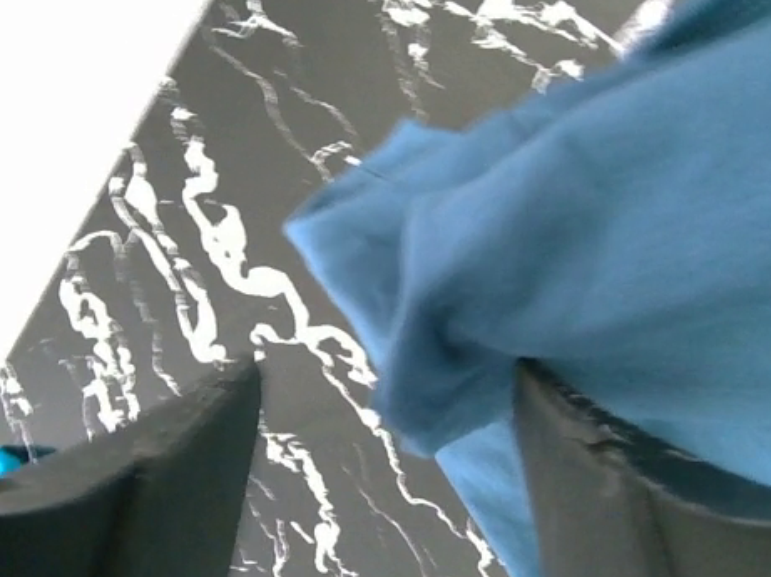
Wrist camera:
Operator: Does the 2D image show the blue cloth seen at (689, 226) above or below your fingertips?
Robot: Above
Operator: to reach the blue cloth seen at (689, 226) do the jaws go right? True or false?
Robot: True
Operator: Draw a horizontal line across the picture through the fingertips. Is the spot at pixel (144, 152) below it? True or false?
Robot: False
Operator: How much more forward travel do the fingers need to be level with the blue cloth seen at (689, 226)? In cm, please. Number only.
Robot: 1.5
